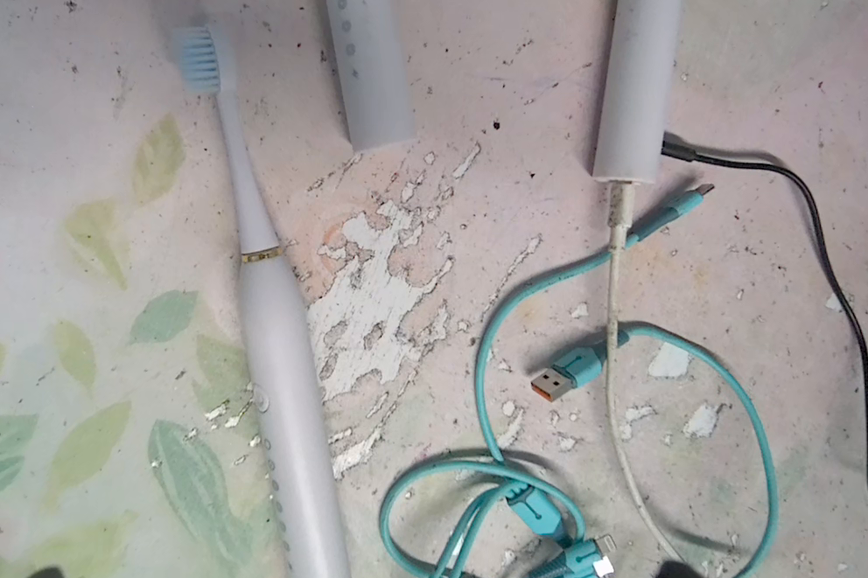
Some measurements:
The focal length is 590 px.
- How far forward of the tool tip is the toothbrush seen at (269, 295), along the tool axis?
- 113 mm along the approach axis.
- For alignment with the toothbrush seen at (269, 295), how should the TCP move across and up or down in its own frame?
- Shift 31 mm left and 21 mm down.
